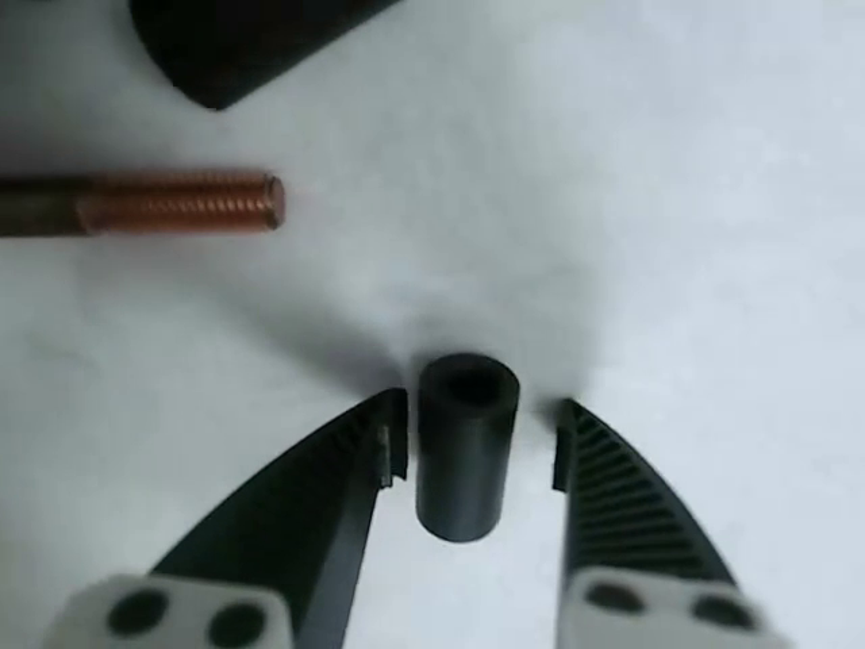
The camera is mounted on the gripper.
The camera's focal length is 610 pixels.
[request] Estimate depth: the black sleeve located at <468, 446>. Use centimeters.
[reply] 11.4cm
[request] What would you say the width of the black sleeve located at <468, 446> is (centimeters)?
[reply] 1.8cm
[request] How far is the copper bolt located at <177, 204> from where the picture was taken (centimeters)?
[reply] 9.4cm
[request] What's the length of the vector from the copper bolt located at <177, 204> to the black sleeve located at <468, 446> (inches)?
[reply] 2.6in
